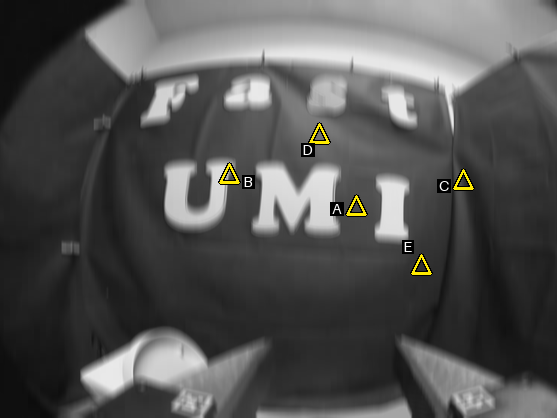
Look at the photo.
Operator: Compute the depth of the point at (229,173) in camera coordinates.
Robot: 1.051m
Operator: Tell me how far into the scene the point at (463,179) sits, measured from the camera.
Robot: 0.937m
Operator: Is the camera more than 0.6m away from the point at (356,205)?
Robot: yes
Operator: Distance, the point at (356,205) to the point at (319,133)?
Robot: 0.417m
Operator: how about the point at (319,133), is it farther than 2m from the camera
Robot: no
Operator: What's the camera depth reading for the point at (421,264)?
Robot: 0.947m
